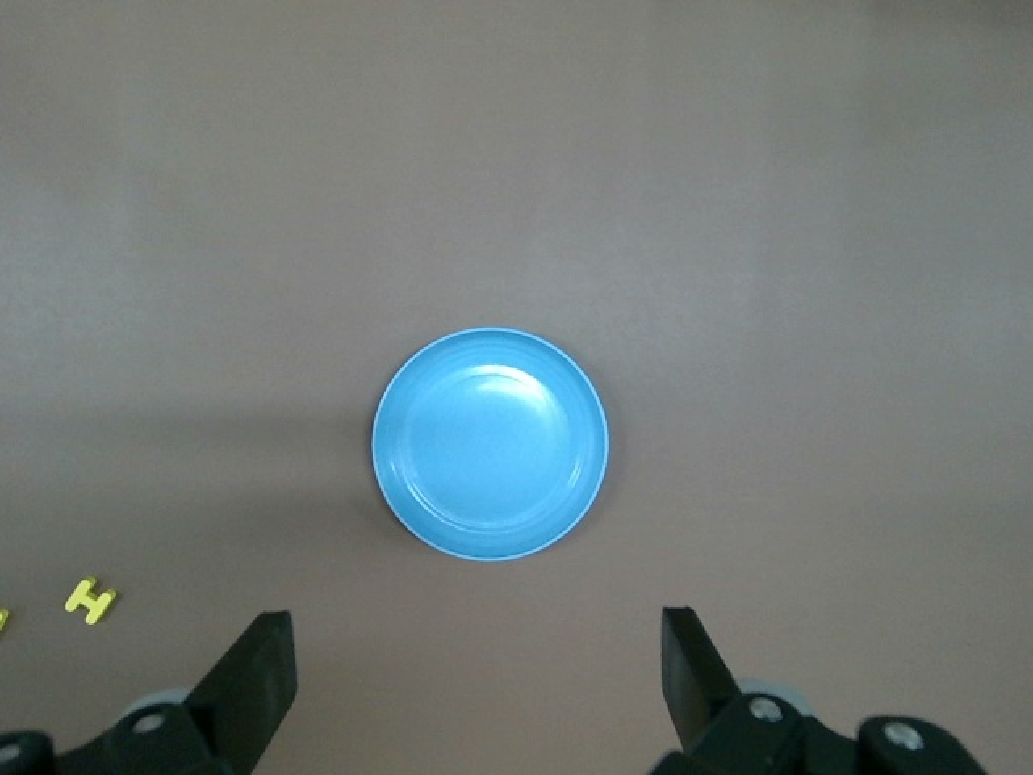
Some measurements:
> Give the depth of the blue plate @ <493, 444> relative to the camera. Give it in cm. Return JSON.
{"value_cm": 54.1}
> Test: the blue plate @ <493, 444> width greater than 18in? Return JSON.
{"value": false}
